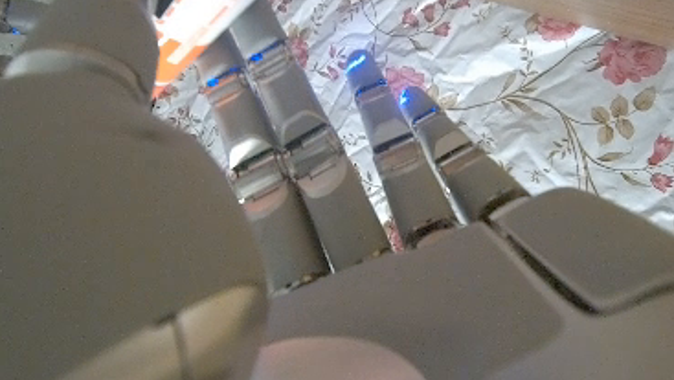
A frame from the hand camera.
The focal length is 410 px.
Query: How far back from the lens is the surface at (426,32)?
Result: 53.3 cm
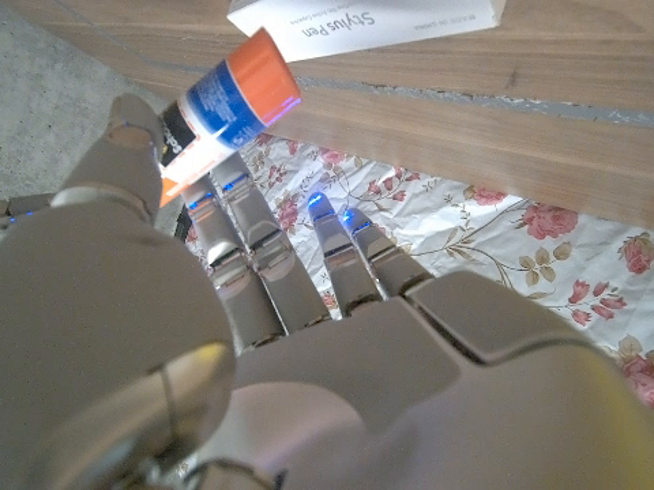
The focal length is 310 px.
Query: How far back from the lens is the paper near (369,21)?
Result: 18.9 cm
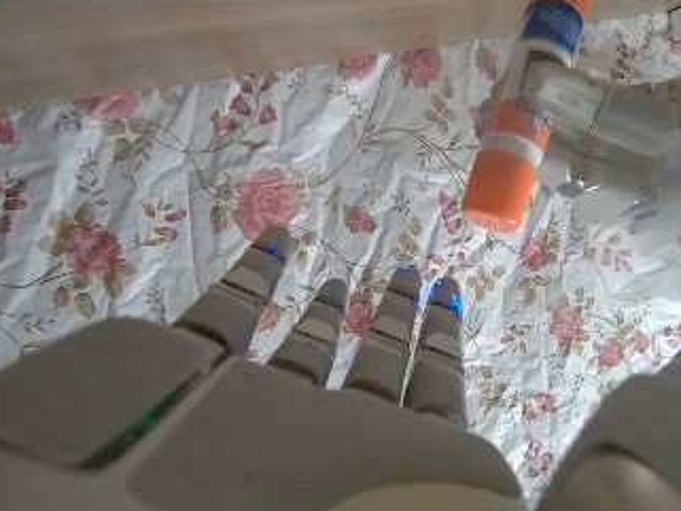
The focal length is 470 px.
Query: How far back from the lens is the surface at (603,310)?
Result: 68.5 cm
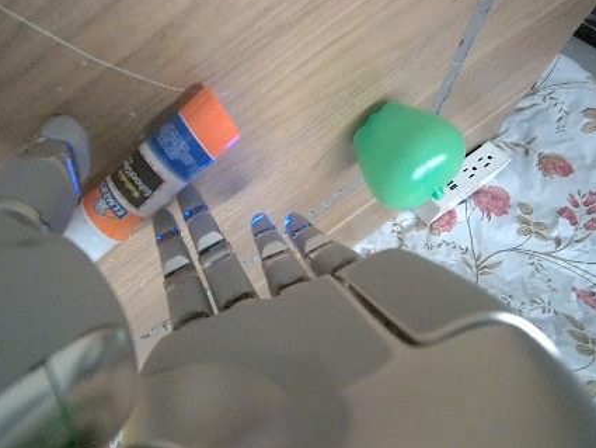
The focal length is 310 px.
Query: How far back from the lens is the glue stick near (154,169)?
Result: 13.1 cm
